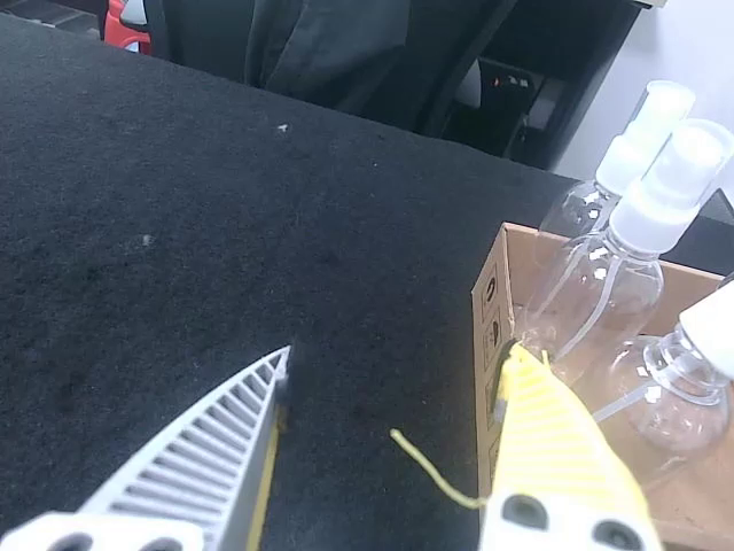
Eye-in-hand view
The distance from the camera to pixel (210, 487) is 8.6cm.
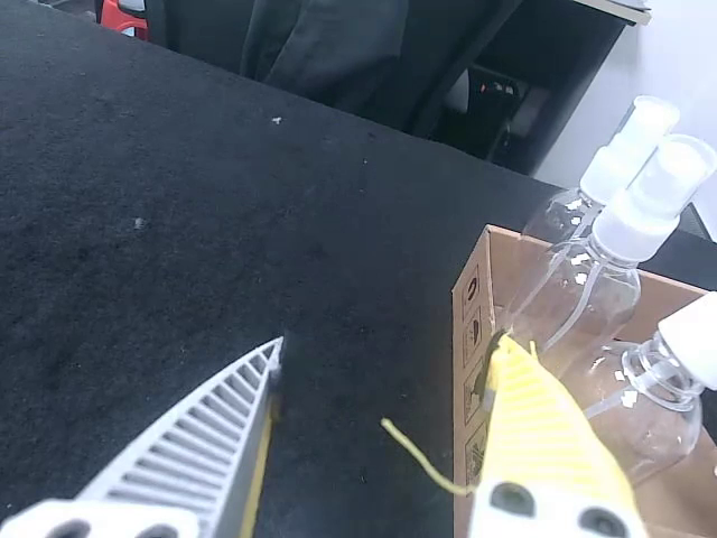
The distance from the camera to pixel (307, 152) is 38.9cm.
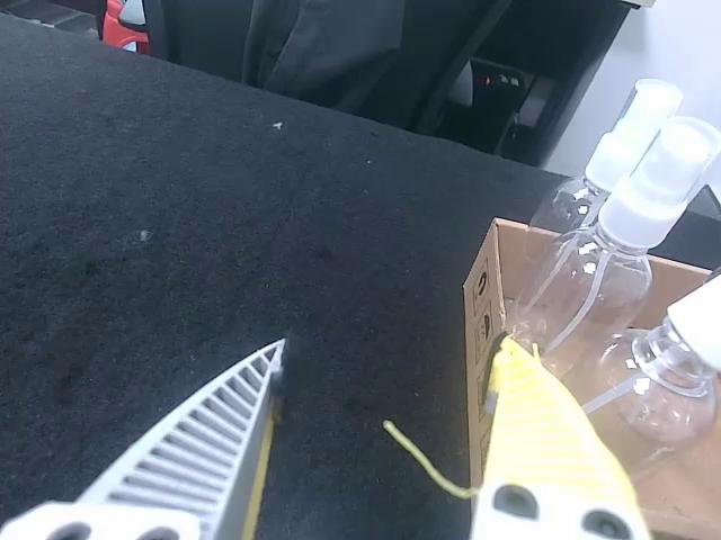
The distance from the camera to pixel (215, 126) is 39.7cm.
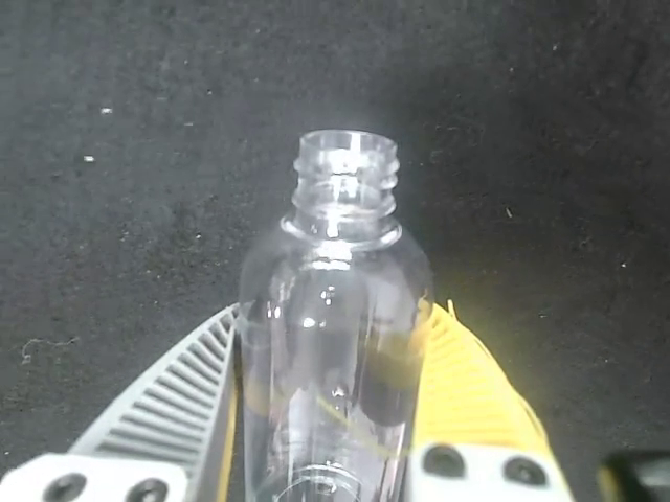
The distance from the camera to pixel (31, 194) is 15.0cm.
